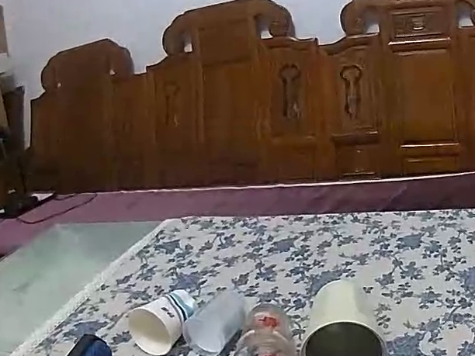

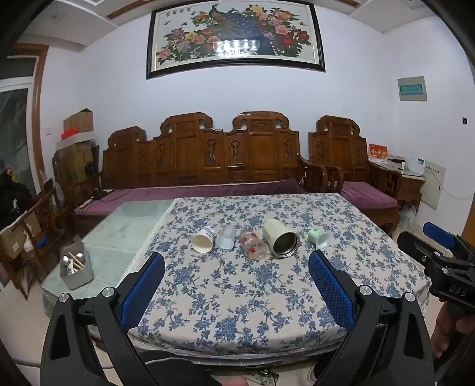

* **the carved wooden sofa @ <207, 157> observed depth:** 64.6 inches
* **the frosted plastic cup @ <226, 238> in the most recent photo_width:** 2.3 inches
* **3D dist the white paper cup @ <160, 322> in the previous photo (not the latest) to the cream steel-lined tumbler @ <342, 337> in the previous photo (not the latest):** 9.3 inches
